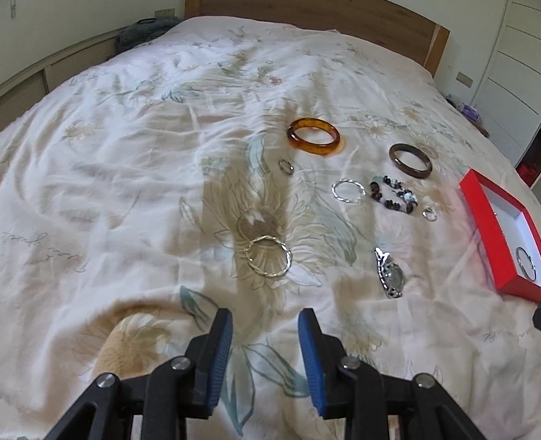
The photo places the surface at column 153, row 384 at a depth of 61 mm.
Measured point to point, the surface at column 153, row 384 and the surface at column 224, row 407 are 72 mm apart.
Comparing how far the surface at column 72, row 393 and the surface at column 353, row 308 are from the camera, the nearer is the surface at column 72, row 393.
Along the camera's viewing axis, the surface at column 72, row 209 is 195 mm out.
